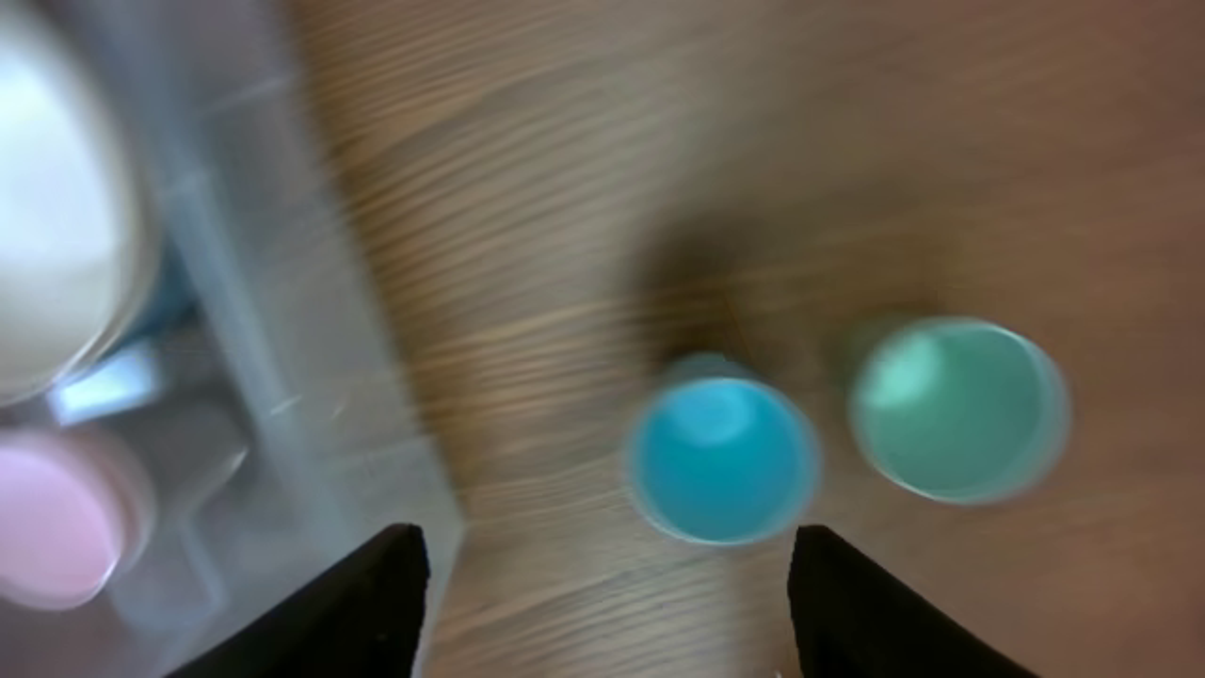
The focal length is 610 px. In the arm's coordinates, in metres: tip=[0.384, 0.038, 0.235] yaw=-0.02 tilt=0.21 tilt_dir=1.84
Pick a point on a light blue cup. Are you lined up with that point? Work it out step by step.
Light blue cup: pixel (722, 441)
Spot straight below the gripper: (627, 302)
Error right in the picture ≈ 0.052 m
Error up in the picture ≈ -0.074 m
Picture right, in the arm's axes = (cos(yaw), sin(yaw)) = (cos(-0.02), sin(-0.02)) = (1.000, -0.020)
Picture up, in the arm's axes = (-sin(yaw), cos(yaw)) = (0.020, 1.000)
Move = error right × picture right + error up × picture up = 0.052 × (1.000, -0.020) + (-0.074) × (0.020, 1.000) = (0.051, -0.075) m
Target = tip + move = (0.384, 0.038) + (0.051, -0.075) = (0.435, -0.037) m
Distance to move = √(0.051² + (-0.075)²) = 0.091 m
Lined up (within 0.02 m)? 0.091 ≥ 0.02, so no
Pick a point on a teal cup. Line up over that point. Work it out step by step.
Teal cup: pixel (961, 407)
Spot straight below the gripper: (627, 302)
Error right in the picture ≈ 0.162 m
Error up in the picture ≈ -0.043 m
Picture right, in the arm's axes = (cos(yaw), sin(yaw)) = (cos(-0.02), sin(-0.02)) = (1.000, -0.020)
Picture up, in the arm's axes = (-sin(yaw), cos(yaw)) = (0.020, 1.000)
Move = error right × picture right + error up × picture up = 0.162 × (1.000, -0.020) + (-0.043) × (0.020, 1.000) = (0.161, -0.046) m
Target = tip + move = (0.384, 0.038) + (0.161, -0.046) = (0.545, -0.008) m
Distance to move = √(0.161² + (-0.046)²) = 0.167 m
Lined up already (within 0.02 m)? 0.167 ≥ 0.02, so no
